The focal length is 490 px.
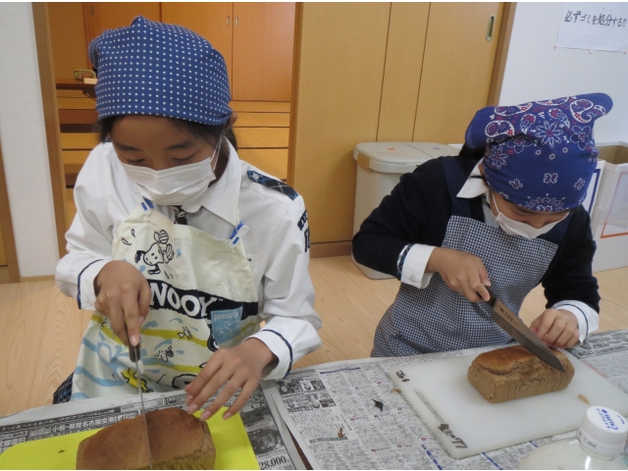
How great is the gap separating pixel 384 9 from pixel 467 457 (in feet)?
6.92

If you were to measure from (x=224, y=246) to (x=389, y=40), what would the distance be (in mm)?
1882

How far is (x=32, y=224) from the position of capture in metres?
2.12

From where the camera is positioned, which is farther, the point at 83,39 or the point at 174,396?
the point at 83,39

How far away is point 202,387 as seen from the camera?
0.66 m

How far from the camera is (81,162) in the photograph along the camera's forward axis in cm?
335

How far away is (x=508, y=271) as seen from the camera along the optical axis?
3.24 feet

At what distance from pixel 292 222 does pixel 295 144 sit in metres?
1.61

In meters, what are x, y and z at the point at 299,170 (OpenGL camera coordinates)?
(-0.07, 0.33, -2.45)

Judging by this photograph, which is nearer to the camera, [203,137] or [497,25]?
[203,137]

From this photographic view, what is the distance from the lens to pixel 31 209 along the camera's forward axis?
210 centimetres

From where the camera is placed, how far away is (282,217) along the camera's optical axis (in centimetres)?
84

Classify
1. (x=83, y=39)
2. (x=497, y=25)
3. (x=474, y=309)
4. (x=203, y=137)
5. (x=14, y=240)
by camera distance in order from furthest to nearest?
(x=83, y=39)
(x=497, y=25)
(x=14, y=240)
(x=474, y=309)
(x=203, y=137)

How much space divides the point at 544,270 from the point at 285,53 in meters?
5.83

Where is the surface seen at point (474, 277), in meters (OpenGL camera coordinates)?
(0.28, -0.07, -0.86)

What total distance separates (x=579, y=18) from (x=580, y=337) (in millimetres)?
2284

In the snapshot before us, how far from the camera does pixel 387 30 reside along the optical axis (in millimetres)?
2334

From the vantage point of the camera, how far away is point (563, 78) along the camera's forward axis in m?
2.71

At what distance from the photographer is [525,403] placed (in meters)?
0.81

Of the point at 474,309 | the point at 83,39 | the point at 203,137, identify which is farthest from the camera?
the point at 83,39

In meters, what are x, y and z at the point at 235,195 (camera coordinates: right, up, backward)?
(-0.13, 0.07, -0.83)

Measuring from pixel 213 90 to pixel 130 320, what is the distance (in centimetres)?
34

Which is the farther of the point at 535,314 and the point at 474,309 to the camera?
the point at 535,314
